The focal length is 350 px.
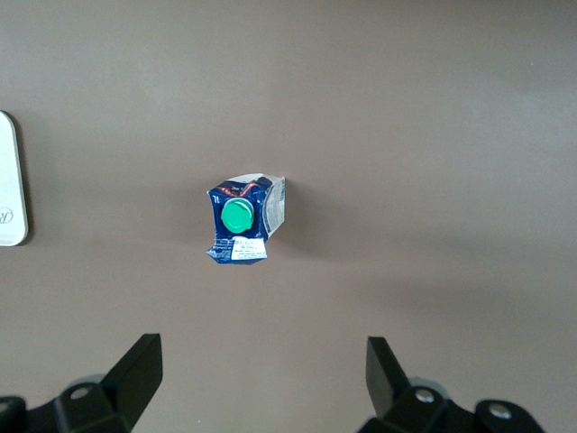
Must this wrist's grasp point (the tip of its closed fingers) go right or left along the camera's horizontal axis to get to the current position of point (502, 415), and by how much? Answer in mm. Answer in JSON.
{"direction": "right", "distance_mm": 68}

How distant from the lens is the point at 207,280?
0.574m

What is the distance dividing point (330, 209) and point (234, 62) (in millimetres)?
256

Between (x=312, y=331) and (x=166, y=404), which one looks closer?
(x=312, y=331)

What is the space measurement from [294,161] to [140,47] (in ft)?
0.917

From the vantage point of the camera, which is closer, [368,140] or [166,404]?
[368,140]

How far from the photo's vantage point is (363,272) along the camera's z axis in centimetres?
55.0

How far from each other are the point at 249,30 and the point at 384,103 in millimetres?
218

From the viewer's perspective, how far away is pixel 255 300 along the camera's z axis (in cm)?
57.5

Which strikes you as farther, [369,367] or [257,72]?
[257,72]

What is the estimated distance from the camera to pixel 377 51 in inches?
19.02

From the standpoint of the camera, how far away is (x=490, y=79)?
0.479 m

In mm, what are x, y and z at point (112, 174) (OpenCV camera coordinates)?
(-282, -69, 549)

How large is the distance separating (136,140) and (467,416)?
550mm

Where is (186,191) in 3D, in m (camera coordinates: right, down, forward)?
(-0.164, -0.041, 0.545)

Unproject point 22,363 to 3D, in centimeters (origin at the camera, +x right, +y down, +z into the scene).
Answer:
(-49.2, 26.8, 63.5)

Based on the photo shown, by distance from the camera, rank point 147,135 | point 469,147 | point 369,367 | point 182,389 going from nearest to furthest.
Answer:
1. point 369,367
2. point 469,147
3. point 147,135
4. point 182,389

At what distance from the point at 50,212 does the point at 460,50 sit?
0.674m

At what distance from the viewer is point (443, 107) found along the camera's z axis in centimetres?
49.2

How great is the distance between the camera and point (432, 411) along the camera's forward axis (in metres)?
0.098

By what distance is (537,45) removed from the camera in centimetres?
46.6

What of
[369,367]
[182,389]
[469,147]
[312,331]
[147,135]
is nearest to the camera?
[369,367]

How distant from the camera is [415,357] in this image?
57.4cm

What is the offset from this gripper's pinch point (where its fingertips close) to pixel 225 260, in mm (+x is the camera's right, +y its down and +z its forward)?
(-55, -17, 190)

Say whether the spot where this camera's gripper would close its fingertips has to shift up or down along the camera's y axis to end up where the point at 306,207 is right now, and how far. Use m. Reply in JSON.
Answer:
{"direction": "up", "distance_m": 0.075}

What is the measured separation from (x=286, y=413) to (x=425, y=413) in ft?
1.960

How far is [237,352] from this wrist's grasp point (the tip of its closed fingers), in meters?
0.473
